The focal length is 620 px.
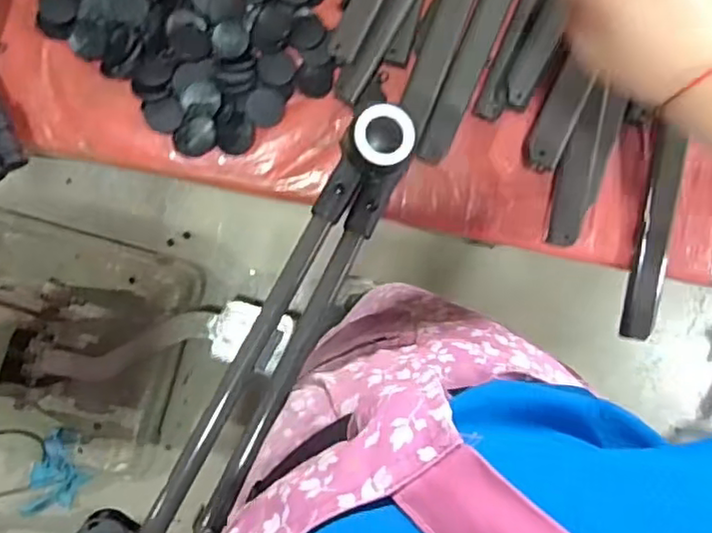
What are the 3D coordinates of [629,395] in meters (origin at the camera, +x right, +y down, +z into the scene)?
(0.563, 0.267, 1.301)

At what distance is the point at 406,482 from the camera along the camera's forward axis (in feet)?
0.80

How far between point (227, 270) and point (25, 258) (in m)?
0.41

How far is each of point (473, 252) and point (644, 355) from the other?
0.51m

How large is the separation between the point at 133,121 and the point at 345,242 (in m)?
0.23

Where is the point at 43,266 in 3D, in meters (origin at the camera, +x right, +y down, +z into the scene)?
(-0.642, 0.001, 1.239)

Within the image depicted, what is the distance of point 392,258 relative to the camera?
1410mm

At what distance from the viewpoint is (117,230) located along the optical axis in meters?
1.33

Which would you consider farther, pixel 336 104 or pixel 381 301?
pixel 381 301

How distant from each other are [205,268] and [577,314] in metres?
0.81

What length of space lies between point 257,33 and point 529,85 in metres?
0.25

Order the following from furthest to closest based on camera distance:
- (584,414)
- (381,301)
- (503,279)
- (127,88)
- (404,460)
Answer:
(503,279)
(381,301)
(127,88)
(584,414)
(404,460)

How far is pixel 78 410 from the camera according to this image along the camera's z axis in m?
1.23

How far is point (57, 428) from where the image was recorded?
48.68 inches

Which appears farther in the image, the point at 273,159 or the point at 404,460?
the point at 273,159

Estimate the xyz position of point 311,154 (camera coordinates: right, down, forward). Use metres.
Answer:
(-0.042, -0.104, 0.571)

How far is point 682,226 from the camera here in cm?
59.5

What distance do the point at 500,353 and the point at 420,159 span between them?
190 millimetres

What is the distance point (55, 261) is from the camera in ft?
4.13

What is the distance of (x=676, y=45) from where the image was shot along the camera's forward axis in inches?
13.73

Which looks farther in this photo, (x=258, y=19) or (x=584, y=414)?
(x=258, y=19)

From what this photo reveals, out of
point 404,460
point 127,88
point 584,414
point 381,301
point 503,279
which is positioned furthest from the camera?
point 503,279

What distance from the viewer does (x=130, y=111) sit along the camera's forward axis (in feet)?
1.80
